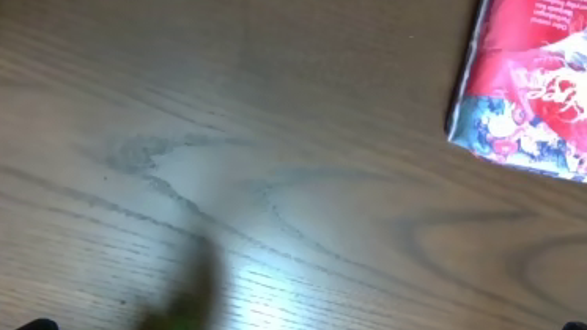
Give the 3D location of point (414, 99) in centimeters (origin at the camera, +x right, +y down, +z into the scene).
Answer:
(8.6, -4.6, 36.1)

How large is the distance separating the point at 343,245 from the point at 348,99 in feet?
0.361

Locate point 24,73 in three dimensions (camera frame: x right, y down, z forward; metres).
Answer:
(-0.179, -0.061, 0.342)

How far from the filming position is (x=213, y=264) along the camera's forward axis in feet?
1.254

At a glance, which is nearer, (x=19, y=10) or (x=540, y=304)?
(x=19, y=10)

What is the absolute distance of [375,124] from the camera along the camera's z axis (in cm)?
36.4

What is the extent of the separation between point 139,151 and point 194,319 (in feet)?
0.447

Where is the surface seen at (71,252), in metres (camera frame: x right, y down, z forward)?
(-0.161, 0.064, 0.373)

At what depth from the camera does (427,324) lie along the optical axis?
40.5cm

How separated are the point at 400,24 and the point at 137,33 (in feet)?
0.579

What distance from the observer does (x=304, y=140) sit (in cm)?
36.4

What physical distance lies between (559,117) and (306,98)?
0.163 meters

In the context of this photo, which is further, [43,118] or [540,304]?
[540,304]

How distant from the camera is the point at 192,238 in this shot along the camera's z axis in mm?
376

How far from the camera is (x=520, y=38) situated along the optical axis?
0.982 ft

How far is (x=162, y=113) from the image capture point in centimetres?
35.4

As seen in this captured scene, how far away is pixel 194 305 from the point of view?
15.32 inches

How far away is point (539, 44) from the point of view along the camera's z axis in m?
0.299

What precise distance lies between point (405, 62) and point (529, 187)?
13.7cm

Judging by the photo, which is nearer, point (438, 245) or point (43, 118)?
point (43, 118)
